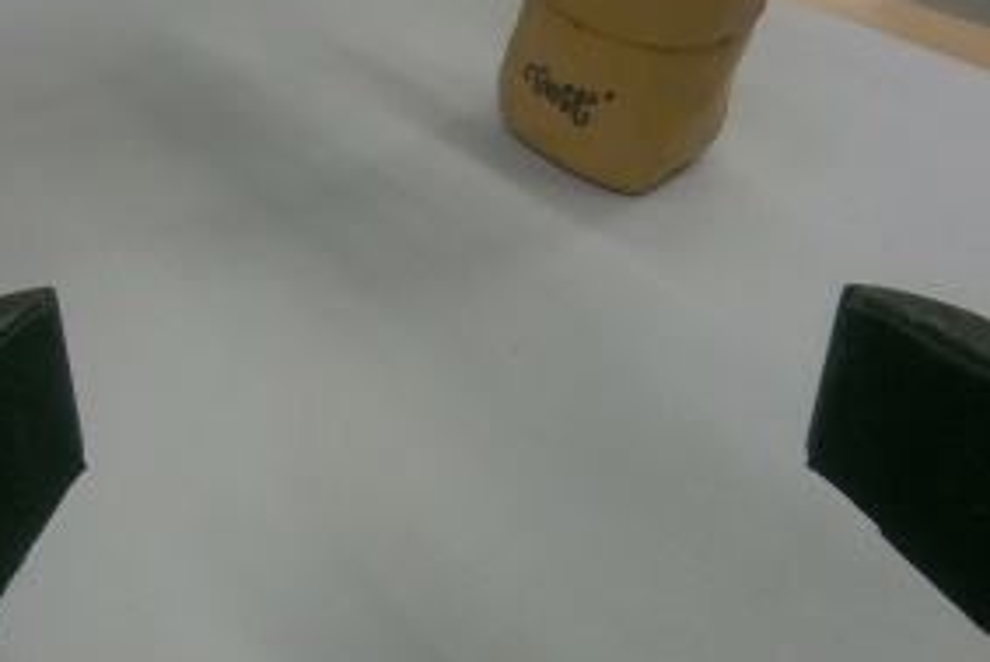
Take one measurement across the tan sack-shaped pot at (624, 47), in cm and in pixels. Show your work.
Physical size ≈ 7.5 cm
Edges: (525, 1), (733, 76)
Size in the image = √((733 − 525)² + (76 − 1)²) = 221 px
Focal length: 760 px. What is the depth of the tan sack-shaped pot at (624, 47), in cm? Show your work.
Depth = focal length × physical size / size in the image = 760 × 7.5 / 221 = 25.8 cm
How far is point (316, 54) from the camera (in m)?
0.355
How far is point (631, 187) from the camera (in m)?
0.277
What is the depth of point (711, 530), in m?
0.189
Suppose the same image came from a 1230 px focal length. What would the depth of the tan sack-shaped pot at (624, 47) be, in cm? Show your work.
Depth = focal length × physical size / size in the image = 1230 × 7.5 / 221 = 41.7 cm
